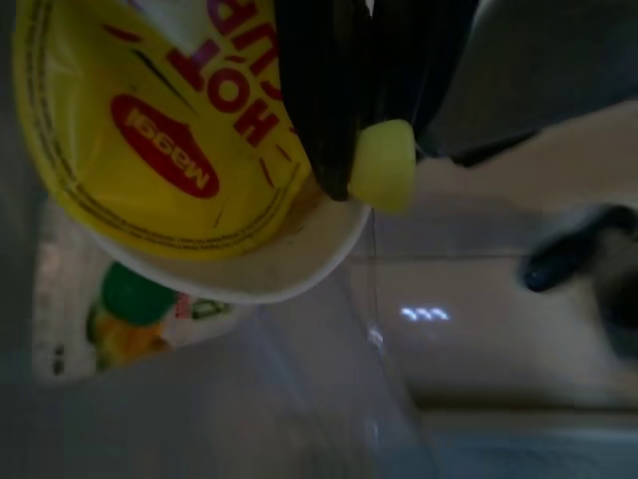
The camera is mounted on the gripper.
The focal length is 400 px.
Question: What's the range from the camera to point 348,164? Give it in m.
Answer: 0.079 m

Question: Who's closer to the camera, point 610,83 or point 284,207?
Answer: Point 284,207

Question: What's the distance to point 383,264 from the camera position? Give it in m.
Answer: 0.684 m

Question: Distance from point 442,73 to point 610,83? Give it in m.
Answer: 0.142 m

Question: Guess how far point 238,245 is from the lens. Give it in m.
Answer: 0.102 m

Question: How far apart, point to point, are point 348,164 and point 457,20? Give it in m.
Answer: 0.030 m

